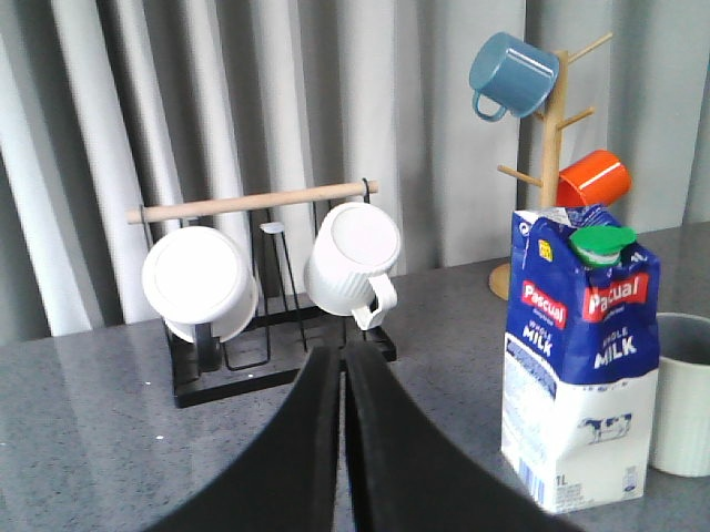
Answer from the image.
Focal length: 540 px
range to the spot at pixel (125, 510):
15.7in
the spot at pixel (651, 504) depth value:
14.9in
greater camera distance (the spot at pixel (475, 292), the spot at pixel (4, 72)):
the spot at pixel (475, 292)
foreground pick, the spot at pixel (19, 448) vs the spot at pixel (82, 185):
the spot at pixel (19, 448)
